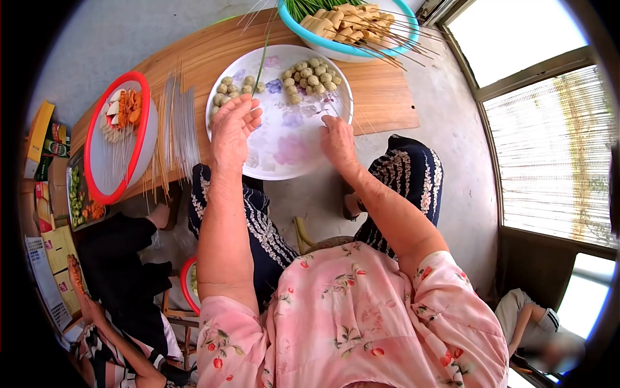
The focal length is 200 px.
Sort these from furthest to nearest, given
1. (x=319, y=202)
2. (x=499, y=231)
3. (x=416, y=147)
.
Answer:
(x=499, y=231), (x=319, y=202), (x=416, y=147)

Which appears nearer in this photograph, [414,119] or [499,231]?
[414,119]

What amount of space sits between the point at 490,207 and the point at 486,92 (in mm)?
699

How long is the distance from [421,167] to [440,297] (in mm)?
242

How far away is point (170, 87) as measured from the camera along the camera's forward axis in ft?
1.303

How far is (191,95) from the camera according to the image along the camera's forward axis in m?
0.411

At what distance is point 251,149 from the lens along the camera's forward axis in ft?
1.424

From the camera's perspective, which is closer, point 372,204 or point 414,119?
point 372,204

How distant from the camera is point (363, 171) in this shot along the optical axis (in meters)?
0.340

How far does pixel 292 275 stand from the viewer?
1.027 ft

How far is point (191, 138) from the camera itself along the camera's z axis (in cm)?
41.7

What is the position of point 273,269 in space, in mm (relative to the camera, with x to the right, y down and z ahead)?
(-91, 147, 344)

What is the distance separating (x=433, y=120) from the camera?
2.731 feet

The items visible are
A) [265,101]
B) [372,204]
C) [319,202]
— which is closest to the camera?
[372,204]

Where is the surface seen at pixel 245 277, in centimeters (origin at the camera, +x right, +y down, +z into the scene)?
(-12.0, 13.8, 27.6)

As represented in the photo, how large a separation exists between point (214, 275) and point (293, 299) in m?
0.121

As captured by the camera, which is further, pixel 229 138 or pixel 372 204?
pixel 372 204

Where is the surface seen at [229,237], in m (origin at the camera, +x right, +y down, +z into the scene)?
(-0.131, 0.067, 0.253)

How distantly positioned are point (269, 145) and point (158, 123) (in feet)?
1.161

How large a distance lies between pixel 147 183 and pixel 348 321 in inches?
23.53

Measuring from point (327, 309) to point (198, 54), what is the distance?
712 millimetres

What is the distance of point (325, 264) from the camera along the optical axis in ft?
1.150

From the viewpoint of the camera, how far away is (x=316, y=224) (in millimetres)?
779
